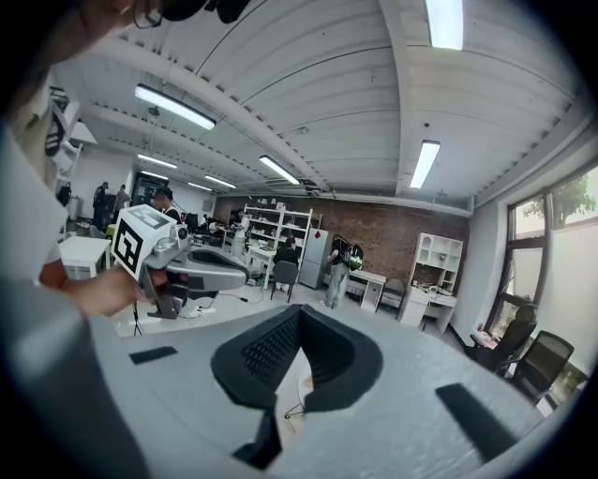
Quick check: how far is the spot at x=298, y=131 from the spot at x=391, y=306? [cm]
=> Approx. 417.6 cm
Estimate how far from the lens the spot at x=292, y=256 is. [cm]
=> Approx. 251.7 cm
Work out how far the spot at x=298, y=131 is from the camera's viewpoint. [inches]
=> Approx. 76.8 in
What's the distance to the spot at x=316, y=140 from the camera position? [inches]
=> Approx. 81.9 in
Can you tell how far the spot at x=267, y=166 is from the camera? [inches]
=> Approx. 140.8 in
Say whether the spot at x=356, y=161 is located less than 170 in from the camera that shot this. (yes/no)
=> Yes
